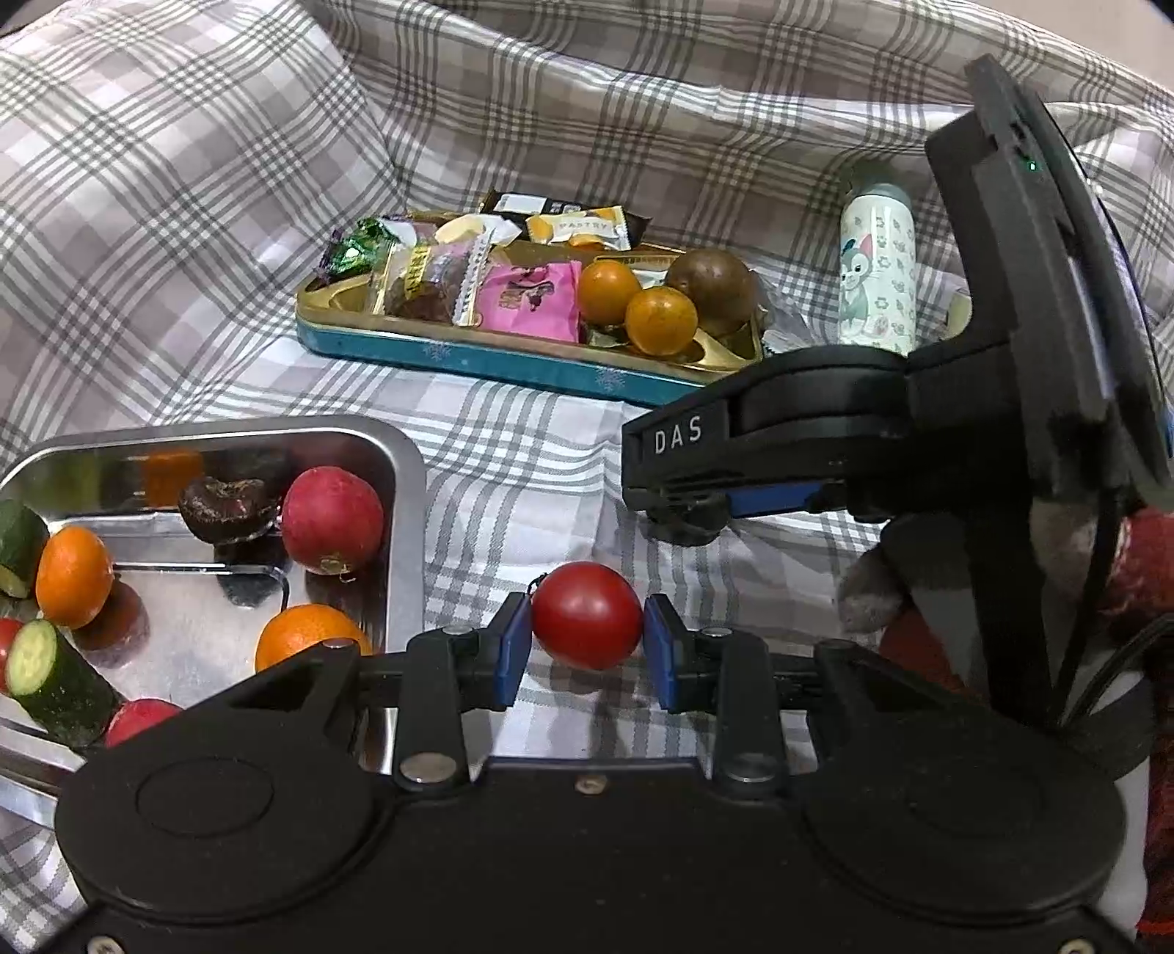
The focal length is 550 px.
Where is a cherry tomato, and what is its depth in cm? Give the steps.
Location: (588, 617)
Edge pixels: (587, 561), (587, 668)
Size in pixels = 668 - 561 = 107 px
True size ≈ 3.1 cm
Depth = focal length * true size / size in pixels = 550 * 3.1 / 107 = 15.9 cm
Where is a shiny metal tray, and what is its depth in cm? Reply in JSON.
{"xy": [189, 643], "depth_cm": 16.1}
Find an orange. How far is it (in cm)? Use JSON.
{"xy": [295, 627], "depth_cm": 13.7}
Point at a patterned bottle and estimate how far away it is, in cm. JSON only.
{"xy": [878, 289], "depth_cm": 34.7}
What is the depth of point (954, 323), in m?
0.36
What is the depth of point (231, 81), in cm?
25.8
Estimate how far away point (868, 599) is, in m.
0.13
